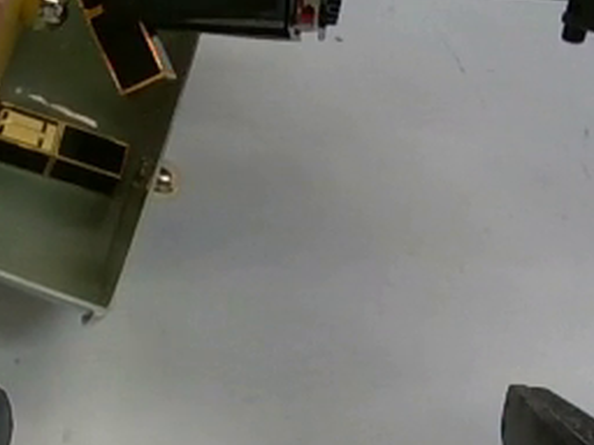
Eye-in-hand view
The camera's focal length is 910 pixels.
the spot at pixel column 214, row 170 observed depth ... 0.57 metres
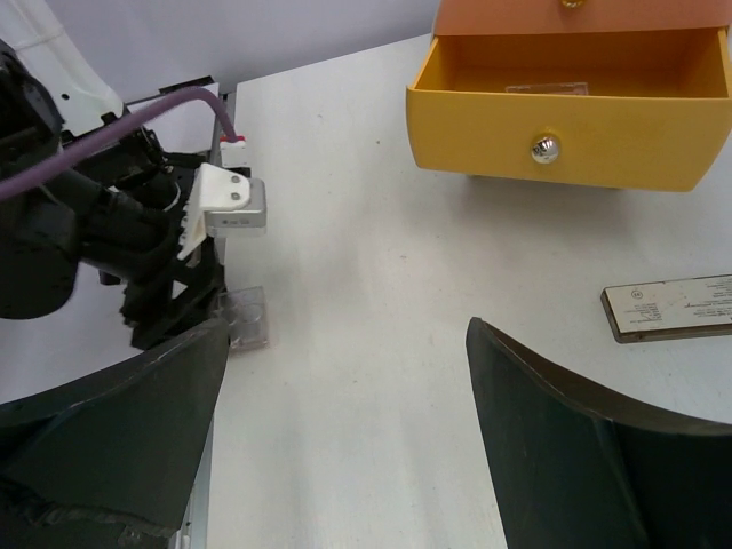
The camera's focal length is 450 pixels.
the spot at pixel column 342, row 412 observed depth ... 0.39 metres
